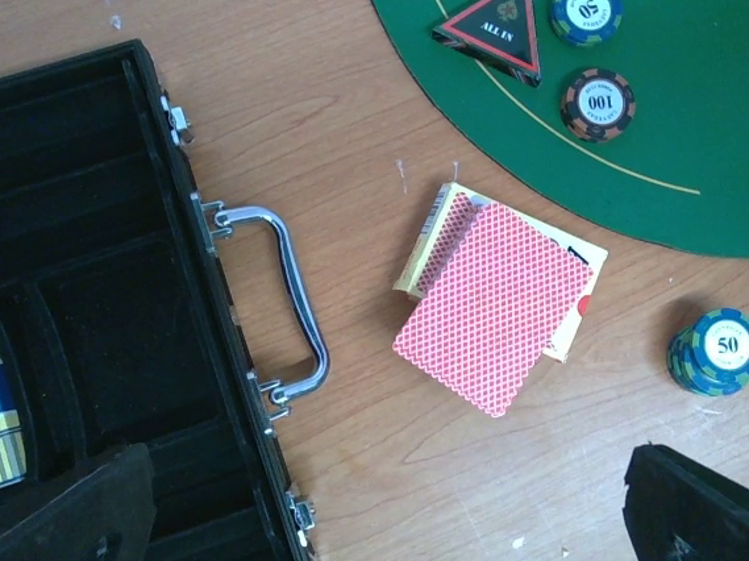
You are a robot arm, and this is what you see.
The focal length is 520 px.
Question: Right or left: which direction should I push the polished metal handle to close its gap with the photo's centre line?
Answer: right

Question: Which image half, right or left, should the arm drop a lid in so it is on the other side from the polished metal handle?
Answer: right

